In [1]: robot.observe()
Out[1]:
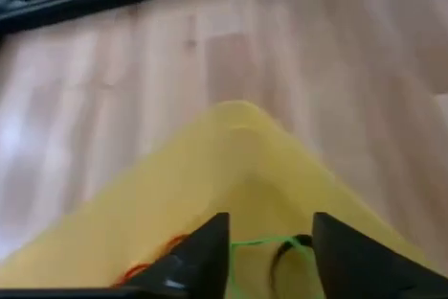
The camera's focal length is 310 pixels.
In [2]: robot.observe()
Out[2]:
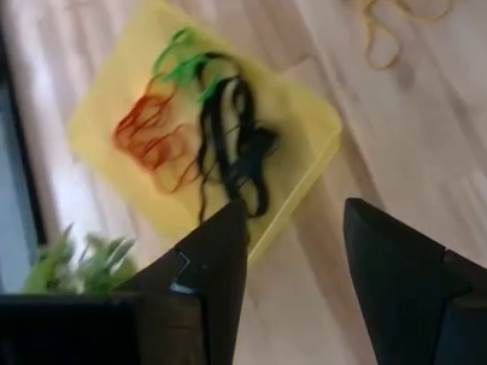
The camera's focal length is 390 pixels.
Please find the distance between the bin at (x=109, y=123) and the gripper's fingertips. 429 mm
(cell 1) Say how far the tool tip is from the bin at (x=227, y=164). 116 mm
